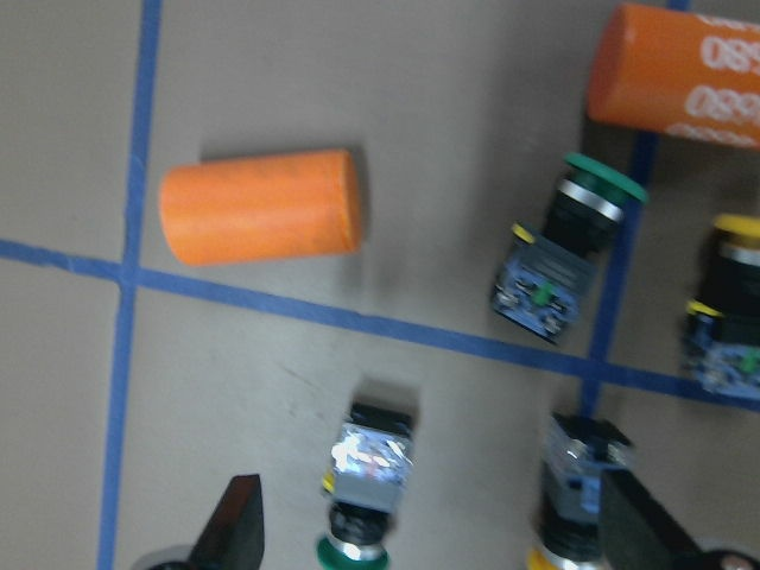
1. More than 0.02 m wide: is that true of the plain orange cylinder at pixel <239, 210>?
yep
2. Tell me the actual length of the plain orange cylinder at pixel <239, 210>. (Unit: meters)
0.087 m
